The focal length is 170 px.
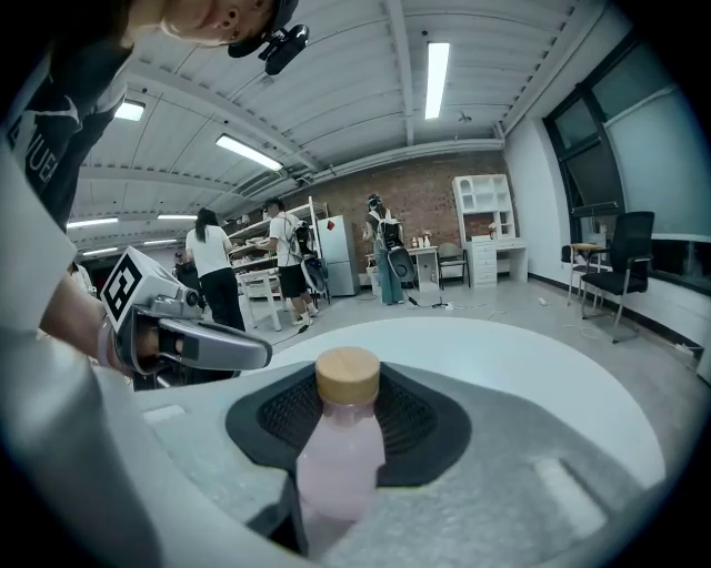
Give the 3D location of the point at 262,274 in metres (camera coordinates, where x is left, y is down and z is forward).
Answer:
(1.162, -0.081, 1.993)

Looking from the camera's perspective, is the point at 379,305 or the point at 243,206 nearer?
the point at 379,305

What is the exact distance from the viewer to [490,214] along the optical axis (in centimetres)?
255.1

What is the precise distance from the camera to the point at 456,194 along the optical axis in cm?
264.5

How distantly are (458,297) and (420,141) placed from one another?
3.06 metres

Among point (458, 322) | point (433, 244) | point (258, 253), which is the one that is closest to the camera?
point (458, 322)

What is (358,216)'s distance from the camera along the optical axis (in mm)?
3418

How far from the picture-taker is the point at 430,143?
2.33 m

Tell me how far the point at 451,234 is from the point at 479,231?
54.8 cm

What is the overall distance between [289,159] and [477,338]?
386.8 cm

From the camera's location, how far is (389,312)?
2.17 m

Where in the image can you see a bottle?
(337, 444)

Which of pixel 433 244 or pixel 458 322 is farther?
pixel 433 244

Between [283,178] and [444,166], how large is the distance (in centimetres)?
327.4

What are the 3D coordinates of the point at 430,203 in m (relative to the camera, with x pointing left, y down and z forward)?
(-1.473, -1.497, 2.925)

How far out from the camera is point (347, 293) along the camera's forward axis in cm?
322.5

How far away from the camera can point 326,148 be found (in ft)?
8.85

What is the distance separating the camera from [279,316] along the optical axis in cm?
263.7
